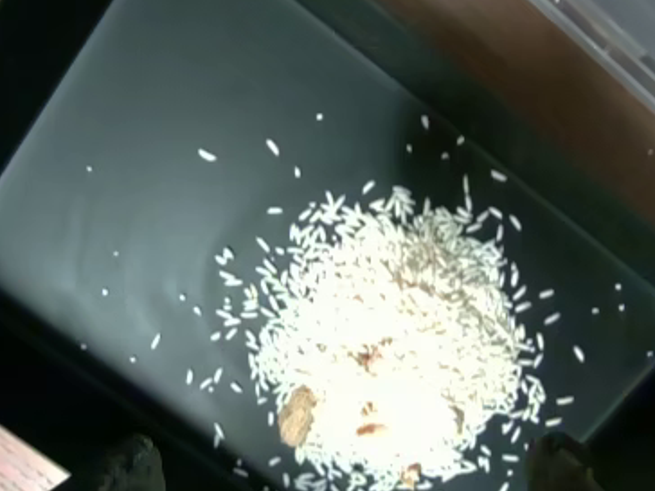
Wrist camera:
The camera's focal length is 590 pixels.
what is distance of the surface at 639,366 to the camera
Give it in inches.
8.8 in, roughly.
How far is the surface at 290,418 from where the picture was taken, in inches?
Close to 9.2 in.
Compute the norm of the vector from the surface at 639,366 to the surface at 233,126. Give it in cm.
I'd say 18.2 cm.
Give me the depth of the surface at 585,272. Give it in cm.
The camera is 22.0 cm from the surface at 585,272.
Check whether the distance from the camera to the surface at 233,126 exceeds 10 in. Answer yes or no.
no
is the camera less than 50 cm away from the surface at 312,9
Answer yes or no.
yes
